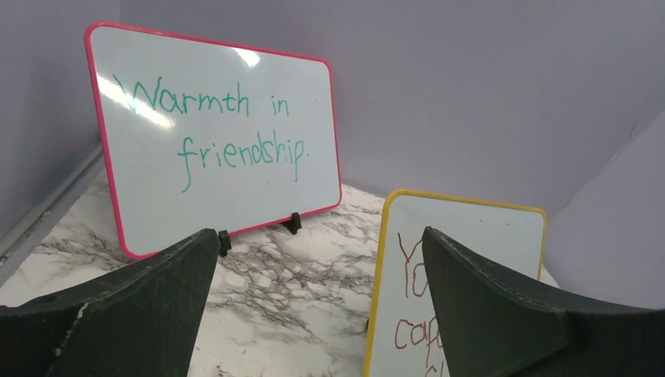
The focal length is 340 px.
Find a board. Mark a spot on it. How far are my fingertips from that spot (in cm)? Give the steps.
Where the fingertips would meet: pixel (319, 235), depth ≈ 14.9 cm
Board: pixel (216, 109), depth ≈ 51.5 cm
Ahead = object depth - fingertip depth = 51.5 - 14.9 = 36.6 cm
Right of the fingertips ≈ -17.5 cm
Down from the fingertips ≈ -14.4 cm
Distance = √(ahead² + right² + down²) = √(36.6² + (-17.5)² + (-14.4)²) = 43.0 cm
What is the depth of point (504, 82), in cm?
75.2
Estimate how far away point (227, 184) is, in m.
0.531
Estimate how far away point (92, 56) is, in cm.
40.0
